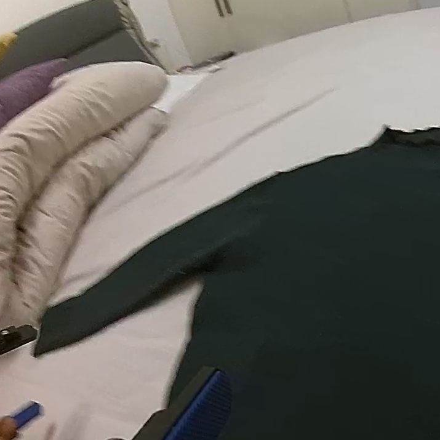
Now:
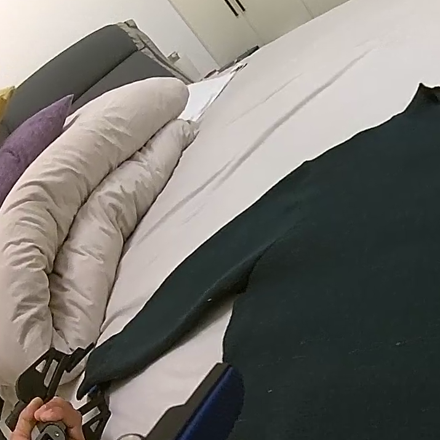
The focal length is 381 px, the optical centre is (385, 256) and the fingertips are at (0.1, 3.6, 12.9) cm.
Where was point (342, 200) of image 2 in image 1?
[308, 209]
